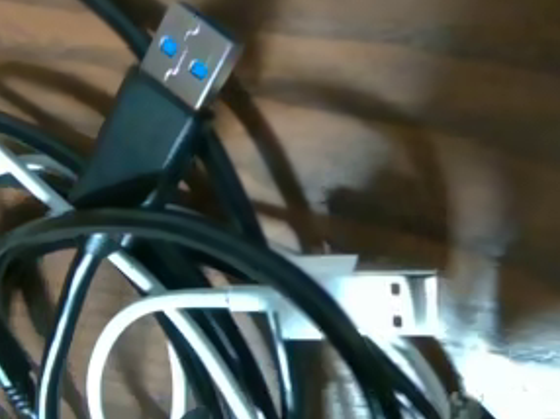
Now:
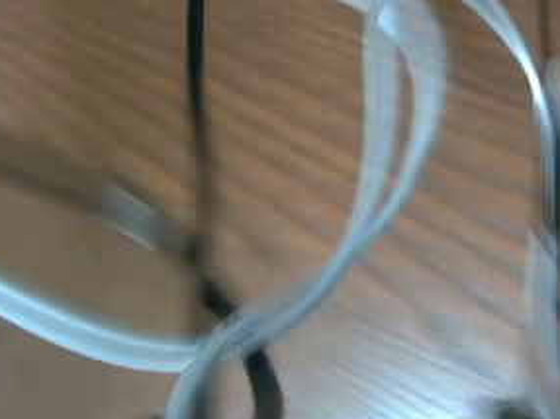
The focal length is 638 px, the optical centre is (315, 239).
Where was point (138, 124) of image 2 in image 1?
out of view
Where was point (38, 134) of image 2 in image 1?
out of view
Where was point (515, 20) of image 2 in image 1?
out of view
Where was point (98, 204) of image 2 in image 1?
out of view
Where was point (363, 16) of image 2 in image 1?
out of view
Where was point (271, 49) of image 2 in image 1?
out of view
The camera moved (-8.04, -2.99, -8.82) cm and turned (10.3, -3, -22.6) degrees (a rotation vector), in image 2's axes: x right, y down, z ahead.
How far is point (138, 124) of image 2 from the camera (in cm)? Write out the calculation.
Same point in image 1: out of view, so can't triangulate
Estimated depth ≈ 30.1 cm
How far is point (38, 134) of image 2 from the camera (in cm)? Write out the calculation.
Same point in image 1: out of view, so can't triangulate
Estimated depth ≈ 33.8 cm
